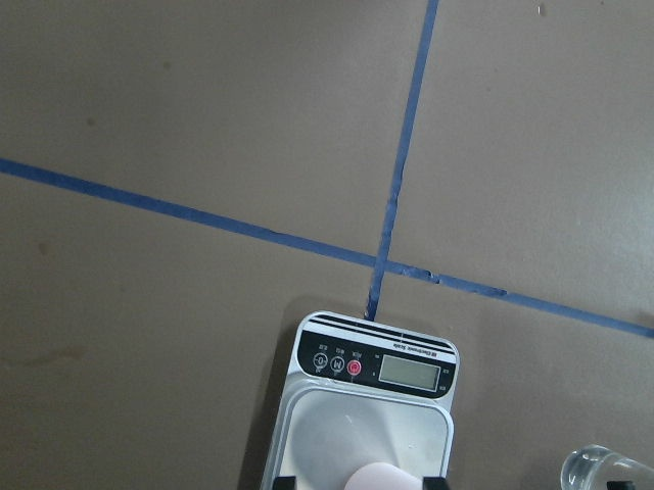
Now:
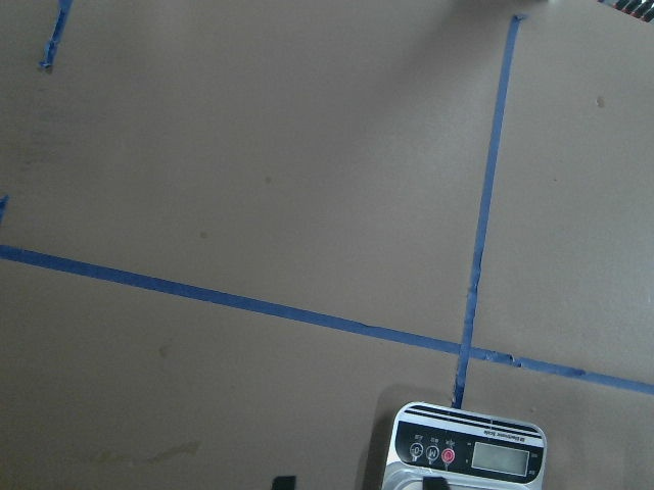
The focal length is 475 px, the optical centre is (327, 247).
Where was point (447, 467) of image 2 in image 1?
[352, 378]
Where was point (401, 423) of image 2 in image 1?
[304, 332]
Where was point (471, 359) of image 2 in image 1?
[387, 273]
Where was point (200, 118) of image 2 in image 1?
out of view
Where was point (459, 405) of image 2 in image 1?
[371, 319]
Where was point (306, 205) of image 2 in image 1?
[210, 99]
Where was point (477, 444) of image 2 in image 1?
[386, 357]
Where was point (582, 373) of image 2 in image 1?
[504, 293]
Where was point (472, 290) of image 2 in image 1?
[391, 201]
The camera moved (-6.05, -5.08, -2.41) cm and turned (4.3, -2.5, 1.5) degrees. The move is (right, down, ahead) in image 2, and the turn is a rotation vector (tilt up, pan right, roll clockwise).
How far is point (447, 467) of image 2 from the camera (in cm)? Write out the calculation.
Same point in image 1: (352, 378)
Lens distortion: small
Corrected for the turn = (352, 378) rotated by (-4.3, 2.5, -1.5) degrees = (378, 417)
Disparity in x = 378 − 447 = -69 px
Pixels from centre = 378 − 327 = 51 px
Depth = (focal length × move right − pixels from centre × move ahead) ÷ disparity = (475 × (-6.05) − 51 × (-2.41)) ÷ (-69) = (-2873.75 − (-122.91)) ÷ (-69) = -2750.84 ÷ (-69) = 39.9 cm
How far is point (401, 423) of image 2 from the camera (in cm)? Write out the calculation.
Same point in image 1: (304, 332)
Lens distortion: small
Corrected for the turn = (304, 332) rotated by (-4.3, 2.5, -1.5) degrees = (327, 370)
Disparity in x = 327 − 401 = -74 px
Pixels from centre = 327 − 327 = 0 px
Depth = (focal length × move right − pixels from centre × move ahead) ÷ disparity = (475 × (-6.05) − 0 × (-2.41)) ÷ (-74) = (-2873.75 − 0) ÷ (-74) = -2873.75 ÷ (-74) = 38.8 cm
